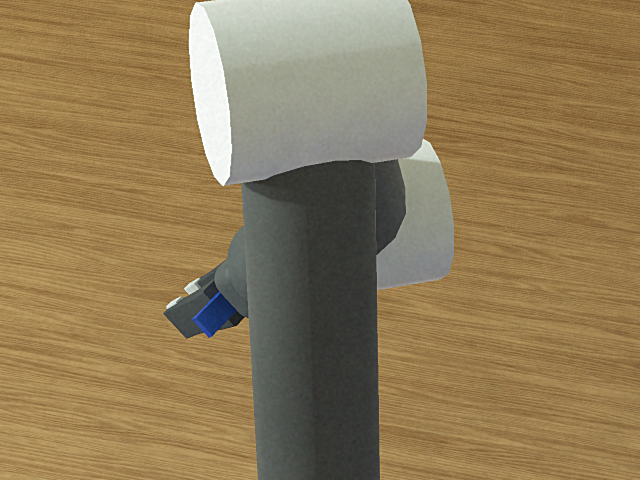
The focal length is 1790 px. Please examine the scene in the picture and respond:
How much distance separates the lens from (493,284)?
243.6 centimetres

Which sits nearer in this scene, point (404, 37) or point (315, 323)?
point (404, 37)

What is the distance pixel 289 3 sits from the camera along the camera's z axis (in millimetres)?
742

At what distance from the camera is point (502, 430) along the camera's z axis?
7.302 feet

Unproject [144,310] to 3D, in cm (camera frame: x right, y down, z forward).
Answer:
(-23.3, 9.4, 237.5)

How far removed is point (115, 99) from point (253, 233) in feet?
6.527

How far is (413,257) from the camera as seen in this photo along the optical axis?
0.931 metres

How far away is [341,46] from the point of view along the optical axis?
73.1 cm

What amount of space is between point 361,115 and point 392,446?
149.6 cm

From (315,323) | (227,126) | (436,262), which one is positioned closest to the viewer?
(227,126)

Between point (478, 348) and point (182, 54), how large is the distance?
788 mm

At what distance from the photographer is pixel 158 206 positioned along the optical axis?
2.543 m

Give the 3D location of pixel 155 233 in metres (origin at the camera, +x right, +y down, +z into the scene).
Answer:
(-0.230, -0.009, 2.498)

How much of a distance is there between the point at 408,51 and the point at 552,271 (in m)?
1.751

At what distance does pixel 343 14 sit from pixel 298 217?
9.0 centimetres

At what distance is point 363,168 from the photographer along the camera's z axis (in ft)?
2.513

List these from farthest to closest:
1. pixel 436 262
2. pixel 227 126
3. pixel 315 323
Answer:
pixel 436 262 → pixel 315 323 → pixel 227 126

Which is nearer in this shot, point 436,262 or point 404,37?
point 404,37

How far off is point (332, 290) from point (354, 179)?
5.2cm

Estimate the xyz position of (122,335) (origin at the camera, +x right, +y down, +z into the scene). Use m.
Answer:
(-0.258, 0.125, 2.337)

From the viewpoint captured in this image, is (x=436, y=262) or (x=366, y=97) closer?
(x=366, y=97)

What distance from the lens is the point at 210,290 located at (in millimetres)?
1069

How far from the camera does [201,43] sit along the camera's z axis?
2.477 ft
